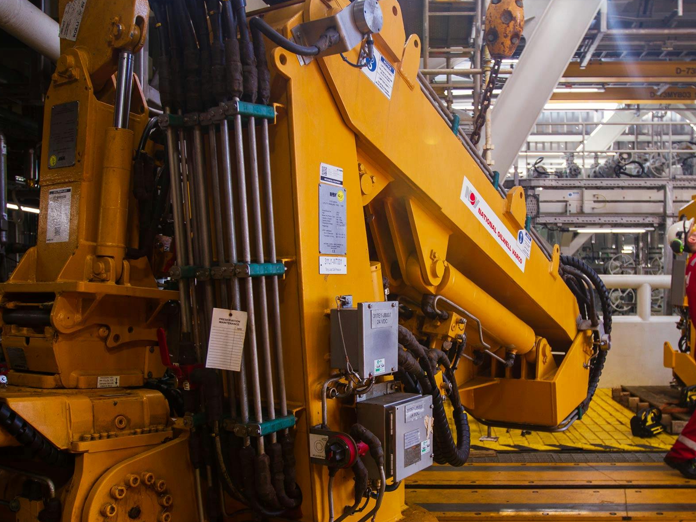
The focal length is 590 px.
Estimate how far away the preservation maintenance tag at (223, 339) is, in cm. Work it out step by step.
Edge pixels: (229, 309), (221, 369)
Actual size ≈ 19.8 cm
Apparent size = √((229 - 221)² + (369 - 309)²) = 61 px
Depth = focal length · actual size / apparent size = 590 · 19.8 / 61 = 191.5 cm
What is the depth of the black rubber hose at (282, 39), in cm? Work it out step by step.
Edge pixels: (249, 21), (315, 55)
Actual size ≈ 22.9 cm
Apparent size = √((315 - 249)² + (55 - 21)²) = 74 px
Depth = focal length · actual size / apparent size = 590 · 22.9 / 74 = 182.6 cm
